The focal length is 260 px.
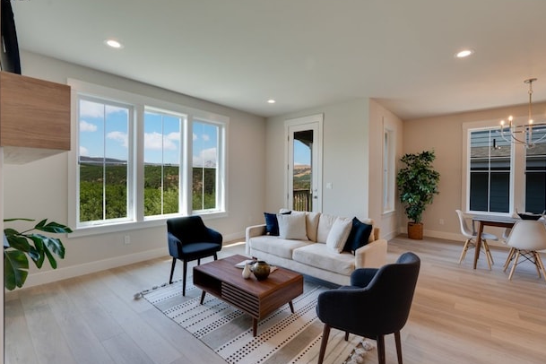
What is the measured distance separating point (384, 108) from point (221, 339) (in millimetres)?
4753

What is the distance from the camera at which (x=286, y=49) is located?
281 cm

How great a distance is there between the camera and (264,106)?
5.06 m

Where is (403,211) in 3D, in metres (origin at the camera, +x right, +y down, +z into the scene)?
(3.15, 0.70, 6.10)

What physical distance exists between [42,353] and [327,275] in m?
2.55

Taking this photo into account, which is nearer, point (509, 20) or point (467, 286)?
point (509, 20)

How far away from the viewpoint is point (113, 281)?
3218 millimetres

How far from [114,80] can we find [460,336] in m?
4.98

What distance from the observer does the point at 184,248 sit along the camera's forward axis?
3144mm

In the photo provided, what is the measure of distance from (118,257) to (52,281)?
739 mm

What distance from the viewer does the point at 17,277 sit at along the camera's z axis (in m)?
1.51

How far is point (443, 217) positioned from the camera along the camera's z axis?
5.63 m

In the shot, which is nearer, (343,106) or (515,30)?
(515,30)

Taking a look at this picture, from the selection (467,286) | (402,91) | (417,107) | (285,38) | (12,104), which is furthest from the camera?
(417,107)

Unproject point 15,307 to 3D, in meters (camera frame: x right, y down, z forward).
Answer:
(-2.53, 1.24, 2.56)

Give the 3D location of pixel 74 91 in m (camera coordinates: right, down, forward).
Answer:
(-2.54, -1.16, 3.30)

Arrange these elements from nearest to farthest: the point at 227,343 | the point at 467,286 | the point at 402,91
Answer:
the point at 227,343, the point at 467,286, the point at 402,91

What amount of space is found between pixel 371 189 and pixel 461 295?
6.59ft

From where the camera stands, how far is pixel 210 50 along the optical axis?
286cm

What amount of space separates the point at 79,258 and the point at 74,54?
2.54 meters

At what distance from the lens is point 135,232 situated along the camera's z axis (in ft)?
12.9

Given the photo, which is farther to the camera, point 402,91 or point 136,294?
point 402,91

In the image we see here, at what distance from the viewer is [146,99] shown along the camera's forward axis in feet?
13.1
